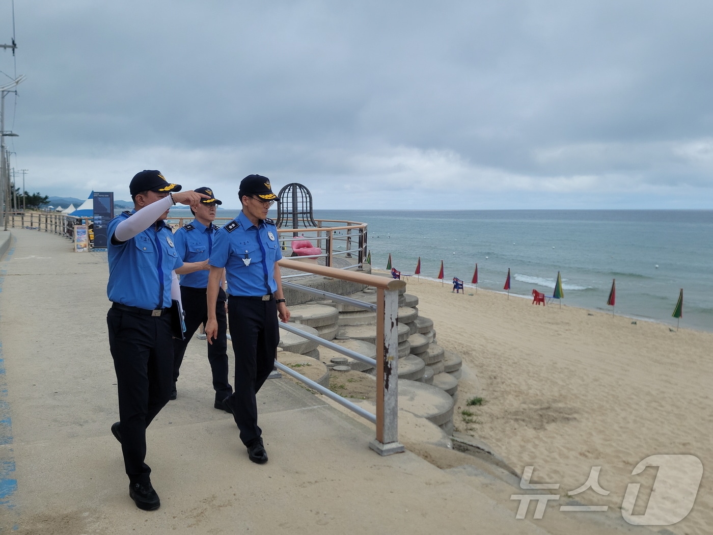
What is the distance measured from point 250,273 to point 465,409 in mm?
6122

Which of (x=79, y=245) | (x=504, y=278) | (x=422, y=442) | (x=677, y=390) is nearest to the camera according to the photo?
(x=422, y=442)

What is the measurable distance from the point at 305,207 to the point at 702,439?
1123 centimetres

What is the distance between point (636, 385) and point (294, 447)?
34.3 ft

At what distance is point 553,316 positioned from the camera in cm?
2158

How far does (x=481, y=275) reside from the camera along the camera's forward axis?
40531mm

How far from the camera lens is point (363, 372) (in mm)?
6957

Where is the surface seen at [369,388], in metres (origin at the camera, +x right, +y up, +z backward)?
(0.15, -1.33, -6.02)

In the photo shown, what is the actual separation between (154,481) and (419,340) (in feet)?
21.9

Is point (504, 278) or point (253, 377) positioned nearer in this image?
point (253, 377)

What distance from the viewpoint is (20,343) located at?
596 centimetres

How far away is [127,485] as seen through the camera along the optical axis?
9.56 ft

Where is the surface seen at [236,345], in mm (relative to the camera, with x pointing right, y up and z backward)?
(-724, -470, -3277)

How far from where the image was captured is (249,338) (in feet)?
10.6

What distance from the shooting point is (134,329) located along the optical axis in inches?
104

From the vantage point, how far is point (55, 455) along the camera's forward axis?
127 inches

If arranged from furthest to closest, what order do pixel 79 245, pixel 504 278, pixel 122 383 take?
pixel 504 278 → pixel 79 245 → pixel 122 383

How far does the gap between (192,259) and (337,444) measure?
1.81m

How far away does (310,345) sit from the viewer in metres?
6.60

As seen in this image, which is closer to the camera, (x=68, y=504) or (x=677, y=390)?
(x=68, y=504)

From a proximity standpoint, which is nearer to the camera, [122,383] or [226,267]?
[122,383]

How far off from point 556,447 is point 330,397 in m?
4.69

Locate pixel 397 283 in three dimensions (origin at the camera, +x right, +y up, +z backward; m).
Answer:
(0.23, -0.09, -3.07)
